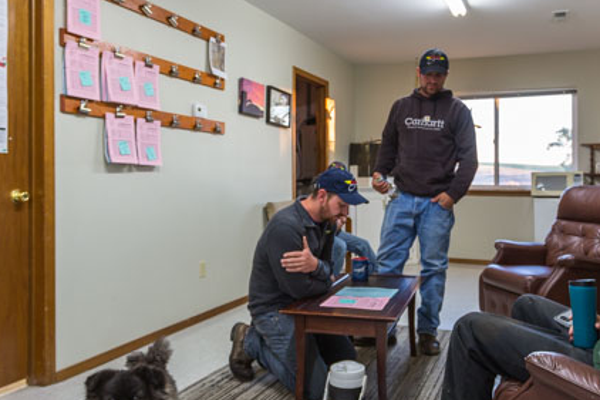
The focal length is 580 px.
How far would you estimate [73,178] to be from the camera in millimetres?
2940

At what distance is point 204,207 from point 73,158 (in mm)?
1249

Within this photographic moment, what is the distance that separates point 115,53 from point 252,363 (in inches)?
72.1

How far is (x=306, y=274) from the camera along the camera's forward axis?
2.43 m

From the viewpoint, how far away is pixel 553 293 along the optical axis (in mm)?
3226

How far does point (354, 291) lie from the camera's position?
2586 millimetres

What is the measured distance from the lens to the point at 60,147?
2864mm

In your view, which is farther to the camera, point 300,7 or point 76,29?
point 300,7

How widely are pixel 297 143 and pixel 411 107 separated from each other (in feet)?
9.78

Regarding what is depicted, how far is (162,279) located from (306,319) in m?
1.61

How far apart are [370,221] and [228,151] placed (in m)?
2.50

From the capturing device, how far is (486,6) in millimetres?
4858

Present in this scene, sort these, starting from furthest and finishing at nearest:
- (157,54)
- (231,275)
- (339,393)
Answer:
(231,275) > (157,54) > (339,393)

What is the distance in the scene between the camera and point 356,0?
470cm

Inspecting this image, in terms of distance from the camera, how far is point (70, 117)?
9.61ft

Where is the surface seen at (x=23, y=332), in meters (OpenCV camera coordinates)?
(-1.33, 0.64, 2.74)

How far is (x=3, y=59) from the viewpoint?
2636 millimetres

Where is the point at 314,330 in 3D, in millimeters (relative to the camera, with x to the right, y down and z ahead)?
(59, 519, 2258)

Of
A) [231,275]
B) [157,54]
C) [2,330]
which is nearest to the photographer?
[2,330]

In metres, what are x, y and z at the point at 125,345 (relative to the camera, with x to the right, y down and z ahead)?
(-1.00, 0.84, 3.28)

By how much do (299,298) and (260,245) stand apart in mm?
305

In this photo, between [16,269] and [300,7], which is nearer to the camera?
[16,269]

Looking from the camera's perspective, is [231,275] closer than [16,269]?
No
